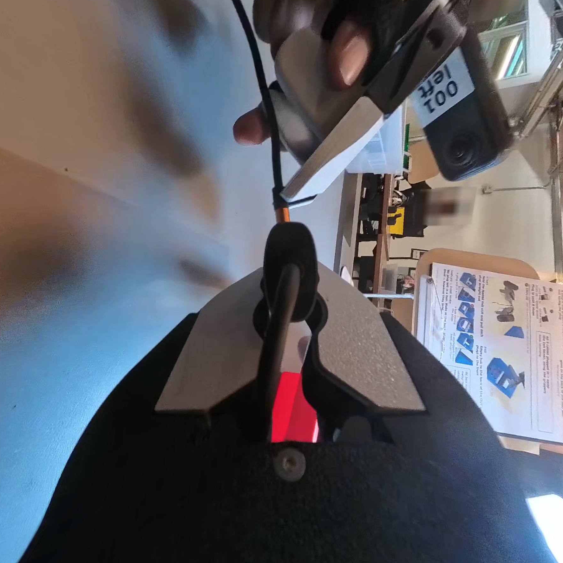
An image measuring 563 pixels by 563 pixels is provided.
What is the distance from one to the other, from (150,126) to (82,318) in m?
0.090

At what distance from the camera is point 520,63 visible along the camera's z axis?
12.834 ft

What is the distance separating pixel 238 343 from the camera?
3.22 inches

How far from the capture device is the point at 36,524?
91 millimetres

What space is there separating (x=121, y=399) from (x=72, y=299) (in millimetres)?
53

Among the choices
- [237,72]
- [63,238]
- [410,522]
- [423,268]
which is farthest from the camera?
[423,268]

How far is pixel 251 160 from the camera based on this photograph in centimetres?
19.9

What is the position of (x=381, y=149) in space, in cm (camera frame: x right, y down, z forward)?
(14.3, -18.6, 36.0)

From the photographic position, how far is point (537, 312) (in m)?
0.458

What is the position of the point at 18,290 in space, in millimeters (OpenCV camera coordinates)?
(-83, 3, 84)

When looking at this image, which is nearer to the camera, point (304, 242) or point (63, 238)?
point (304, 242)

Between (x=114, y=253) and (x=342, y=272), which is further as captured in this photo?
(x=342, y=272)

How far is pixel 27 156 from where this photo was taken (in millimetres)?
85

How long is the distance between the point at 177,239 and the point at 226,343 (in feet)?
0.268

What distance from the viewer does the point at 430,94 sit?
7.04 inches

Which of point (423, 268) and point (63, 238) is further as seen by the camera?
point (423, 268)

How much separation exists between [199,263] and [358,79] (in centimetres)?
12.3

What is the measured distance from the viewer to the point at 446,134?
18.2cm

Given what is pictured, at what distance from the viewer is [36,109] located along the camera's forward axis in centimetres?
8.6

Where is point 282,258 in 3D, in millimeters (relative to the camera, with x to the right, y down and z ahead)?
(1, -6, 75)

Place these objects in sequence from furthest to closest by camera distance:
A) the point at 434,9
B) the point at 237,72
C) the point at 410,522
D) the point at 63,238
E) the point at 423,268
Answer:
the point at 423,268, the point at 237,72, the point at 434,9, the point at 63,238, the point at 410,522

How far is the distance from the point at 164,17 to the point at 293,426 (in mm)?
280

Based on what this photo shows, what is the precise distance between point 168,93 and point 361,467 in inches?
6.61
